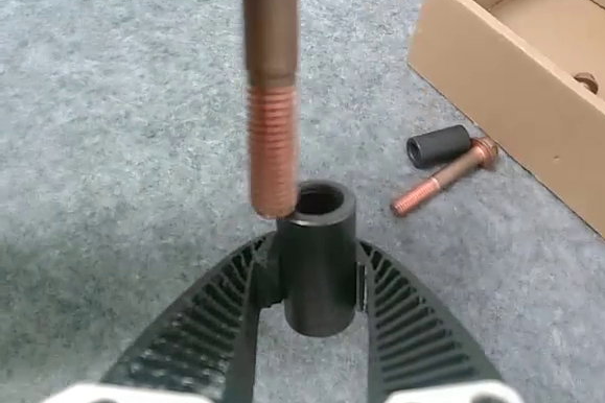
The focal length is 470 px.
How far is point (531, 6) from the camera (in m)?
0.372
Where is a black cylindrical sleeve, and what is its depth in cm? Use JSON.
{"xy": [316, 254], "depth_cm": 11.1}
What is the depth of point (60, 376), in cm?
20.0
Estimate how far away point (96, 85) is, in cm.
28.3
